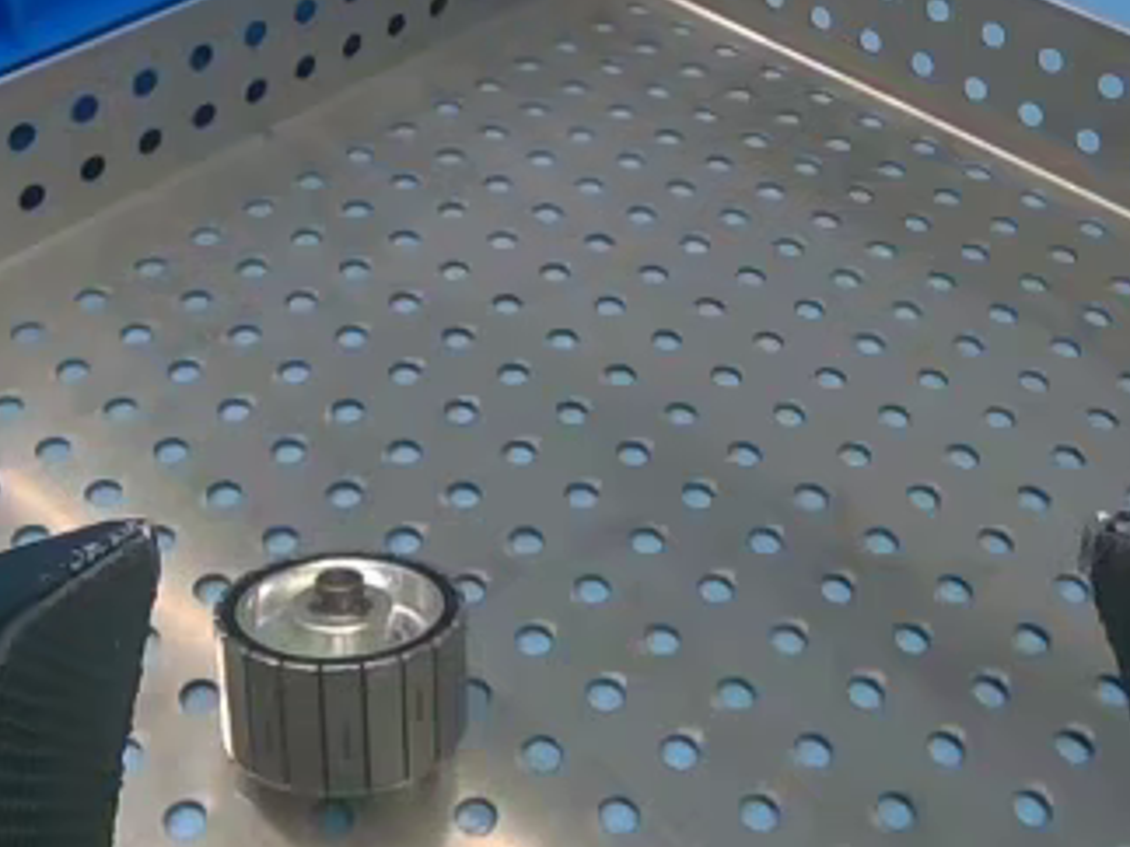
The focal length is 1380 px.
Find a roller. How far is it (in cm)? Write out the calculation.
Pixel: (341, 670)
Edges: (339, 554), (339, 803)
Size in pixels = 803 - 554 = 249 px
Physical size ~ 3.7 cm
Depth = focal length * physical size / size in pixels = 1380 * 3.7 / 249 = 20.5 cm
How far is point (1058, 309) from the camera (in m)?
0.308
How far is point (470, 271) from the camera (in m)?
0.305
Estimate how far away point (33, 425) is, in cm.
26.4
